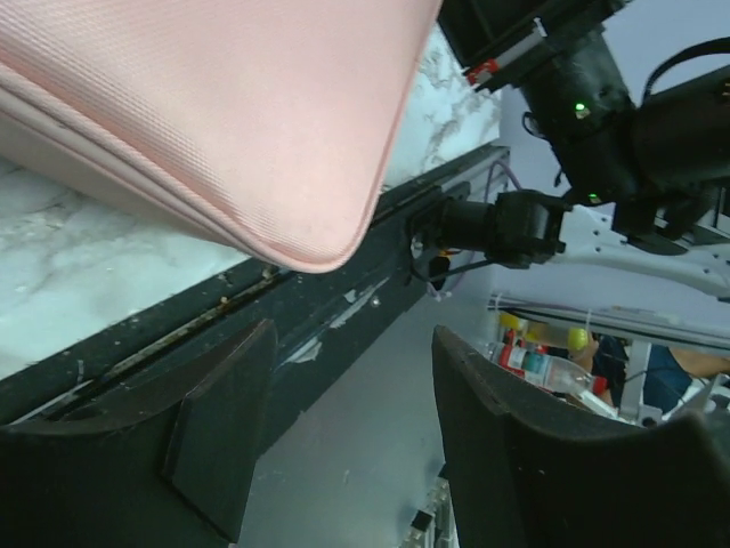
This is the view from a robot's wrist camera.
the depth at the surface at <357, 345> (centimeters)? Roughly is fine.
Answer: 45 centimetres
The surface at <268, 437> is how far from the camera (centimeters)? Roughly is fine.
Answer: 35 centimetres
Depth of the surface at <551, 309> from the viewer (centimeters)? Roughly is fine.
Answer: 85 centimetres
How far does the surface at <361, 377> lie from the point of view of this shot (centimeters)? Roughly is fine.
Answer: 47 centimetres
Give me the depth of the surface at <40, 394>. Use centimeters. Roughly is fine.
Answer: 21 centimetres
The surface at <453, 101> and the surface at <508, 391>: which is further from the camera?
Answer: the surface at <453, 101>
